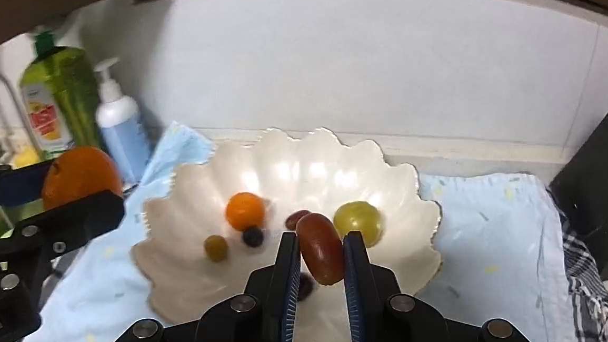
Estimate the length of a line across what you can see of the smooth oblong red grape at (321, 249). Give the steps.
Real span: about 2.9 cm
Edge pixels: (308, 212), (334, 283)
Apparent span = sqrt((334 - 308)^2 + (283 - 212)^2) = 76 px
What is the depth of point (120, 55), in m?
0.374
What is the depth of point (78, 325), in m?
0.230
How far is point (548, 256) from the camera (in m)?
0.284
